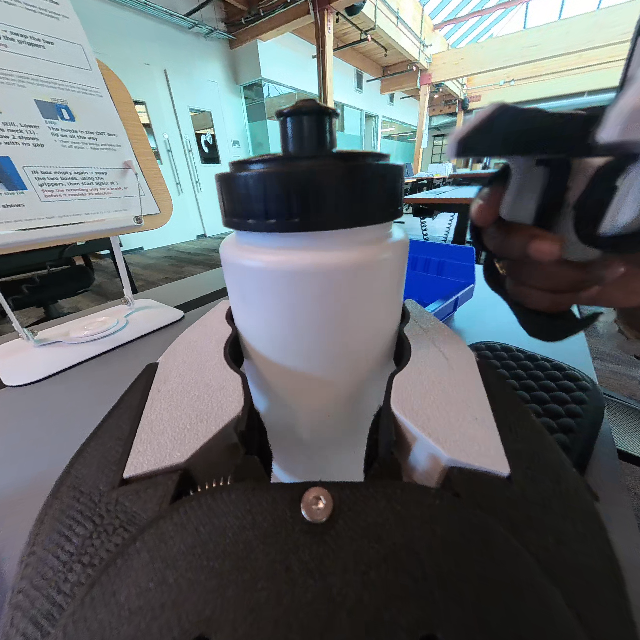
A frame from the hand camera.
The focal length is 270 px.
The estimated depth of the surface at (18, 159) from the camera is 0.32 m.
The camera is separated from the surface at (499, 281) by 0.18 m.
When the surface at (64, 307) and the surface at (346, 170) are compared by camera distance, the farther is the surface at (64, 307).
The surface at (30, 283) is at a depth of 1.26 m.
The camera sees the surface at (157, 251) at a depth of 4.19 m.
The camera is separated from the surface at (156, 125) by 3.98 m.
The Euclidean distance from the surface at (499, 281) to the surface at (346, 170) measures 0.16 m.
